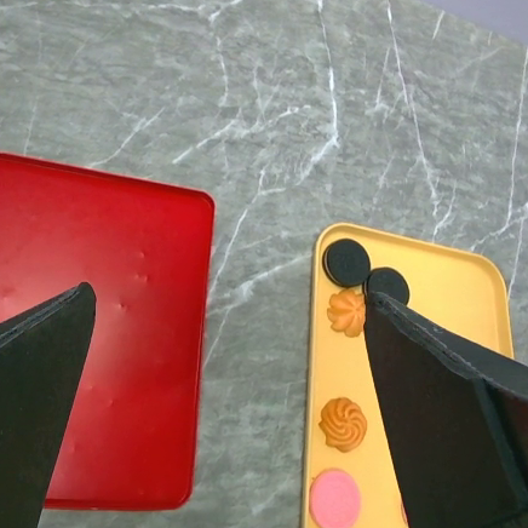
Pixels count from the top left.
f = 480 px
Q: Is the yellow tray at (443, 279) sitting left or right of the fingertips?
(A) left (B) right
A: B
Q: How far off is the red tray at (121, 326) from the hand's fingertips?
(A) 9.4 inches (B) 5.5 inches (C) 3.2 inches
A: A
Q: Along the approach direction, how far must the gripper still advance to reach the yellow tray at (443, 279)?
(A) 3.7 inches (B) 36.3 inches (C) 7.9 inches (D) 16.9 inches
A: C
